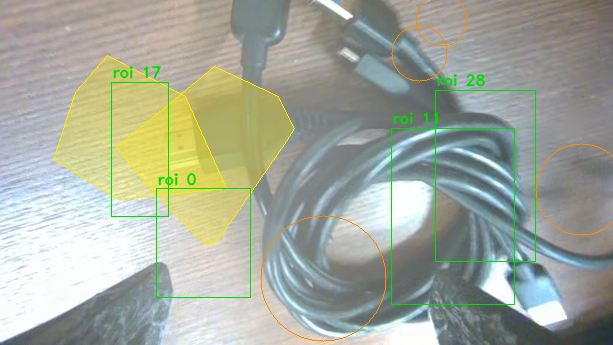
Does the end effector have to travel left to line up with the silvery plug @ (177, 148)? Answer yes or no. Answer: yes
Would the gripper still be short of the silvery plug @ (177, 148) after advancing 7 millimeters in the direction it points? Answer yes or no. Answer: yes
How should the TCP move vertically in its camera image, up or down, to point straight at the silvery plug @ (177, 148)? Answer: up
